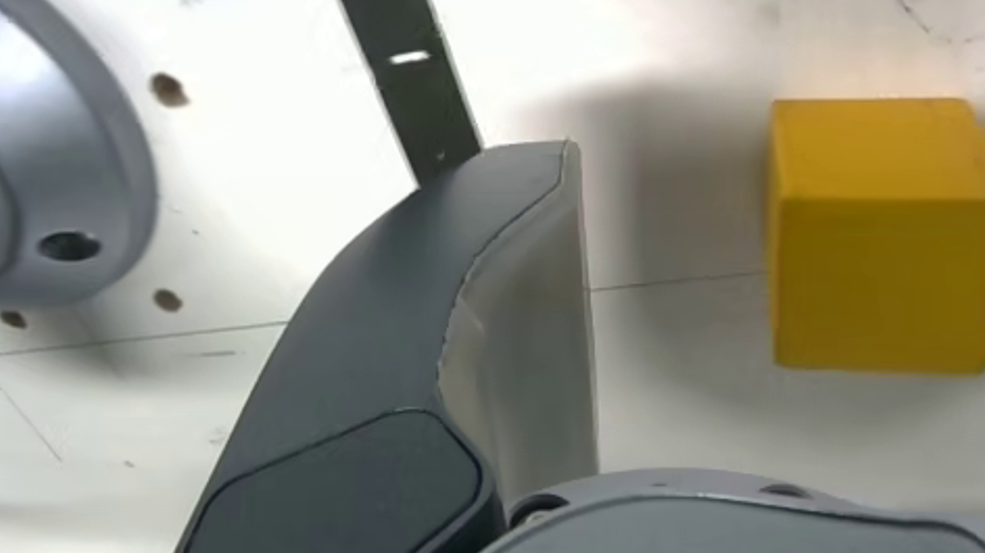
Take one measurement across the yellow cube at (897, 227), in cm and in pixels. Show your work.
True size ≈ 5.5 cm
Endpoints: (897, 99), (897, 372)
Size in the image = 372 - 99 = 273 px
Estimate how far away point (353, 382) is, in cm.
7.8
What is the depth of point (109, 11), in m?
0.18
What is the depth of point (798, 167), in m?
0.15
